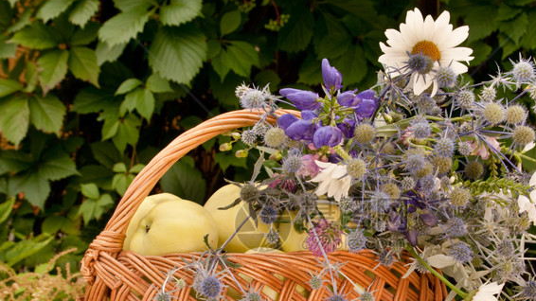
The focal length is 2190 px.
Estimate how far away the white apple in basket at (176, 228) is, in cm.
195.0
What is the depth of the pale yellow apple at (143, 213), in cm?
201.2
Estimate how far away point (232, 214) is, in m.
1.991
